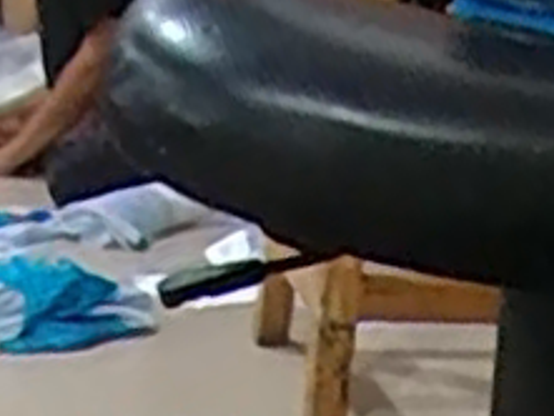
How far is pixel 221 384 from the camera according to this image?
1.605 meters

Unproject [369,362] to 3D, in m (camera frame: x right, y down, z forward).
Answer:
(0.096, 0.160, 1.527)

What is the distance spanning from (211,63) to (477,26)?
11.3 centimetres

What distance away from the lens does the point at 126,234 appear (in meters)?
2.095

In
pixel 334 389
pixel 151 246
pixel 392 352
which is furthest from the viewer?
pixel 151 246

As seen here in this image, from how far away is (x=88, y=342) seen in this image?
1575mm

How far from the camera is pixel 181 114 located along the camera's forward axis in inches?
22.70

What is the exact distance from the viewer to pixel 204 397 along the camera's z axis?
1.599 m

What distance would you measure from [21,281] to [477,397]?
486 mm

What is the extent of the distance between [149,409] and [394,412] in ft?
1.088

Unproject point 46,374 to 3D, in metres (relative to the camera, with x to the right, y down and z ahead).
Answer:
(-0.244, 0.176, 1.555)

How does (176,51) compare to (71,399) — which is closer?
(176,51)

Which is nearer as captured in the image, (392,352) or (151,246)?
(392,352)

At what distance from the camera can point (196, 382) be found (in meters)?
1.595

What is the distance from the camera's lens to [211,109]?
58.1 centimetres

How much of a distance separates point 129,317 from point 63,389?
0.366 feet

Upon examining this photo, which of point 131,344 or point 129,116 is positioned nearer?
point 129,116

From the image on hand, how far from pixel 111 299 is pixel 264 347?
0.175 m

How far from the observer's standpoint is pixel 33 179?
8.137 ft

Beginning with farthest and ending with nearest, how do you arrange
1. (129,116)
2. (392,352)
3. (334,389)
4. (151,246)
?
(151,246) > (392,352) > (334,389) > (129,116)

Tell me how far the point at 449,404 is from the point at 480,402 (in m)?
0.035

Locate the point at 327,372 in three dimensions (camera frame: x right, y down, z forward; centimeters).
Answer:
(4.4, 14.4, 129.3)

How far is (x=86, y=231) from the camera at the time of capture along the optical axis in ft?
6.687
